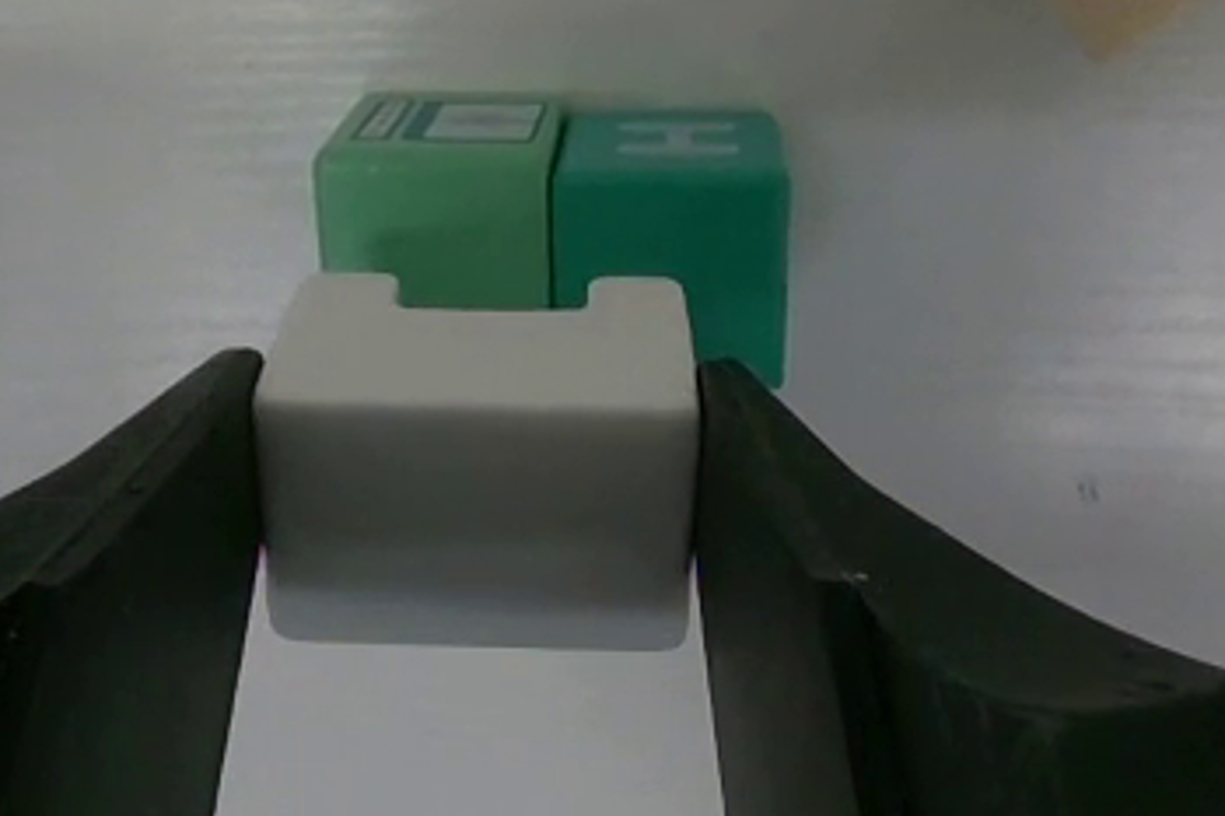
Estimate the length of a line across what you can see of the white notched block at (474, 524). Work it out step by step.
Actual size ≈ 3.4 cm
Endpoints: (472, 641), (480, 312)
Size in pixels = √((480 - 472)² + (641 - 312)²) = 329 px
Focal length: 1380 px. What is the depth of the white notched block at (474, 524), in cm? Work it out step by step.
Distance from the camera = focal length · actual size / size in pixels = 1380 · 3.4 / 329 = 14.3 cm
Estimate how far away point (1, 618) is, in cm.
7.8
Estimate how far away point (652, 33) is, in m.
0.192
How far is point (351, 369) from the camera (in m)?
0.139
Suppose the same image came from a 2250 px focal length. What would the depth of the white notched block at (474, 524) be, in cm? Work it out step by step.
Distance from the camera = focal length · actual size / size in pixels = 2250 · 3.4 / 329 = 23.3 cm
